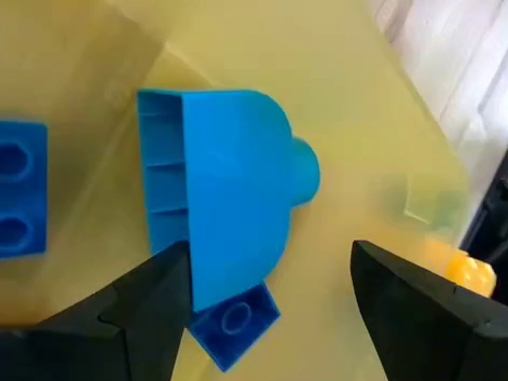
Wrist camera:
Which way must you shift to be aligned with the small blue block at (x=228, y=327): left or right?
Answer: left
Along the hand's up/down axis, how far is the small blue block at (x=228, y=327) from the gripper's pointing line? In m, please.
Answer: down: 0.030
